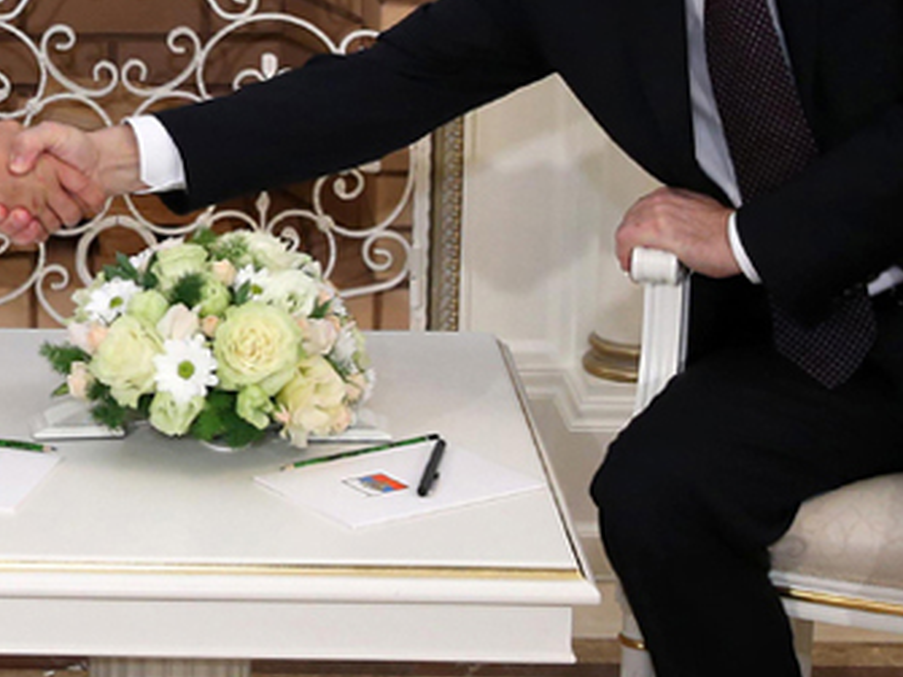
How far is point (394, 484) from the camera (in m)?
2.098
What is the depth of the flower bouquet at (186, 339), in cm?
215.0
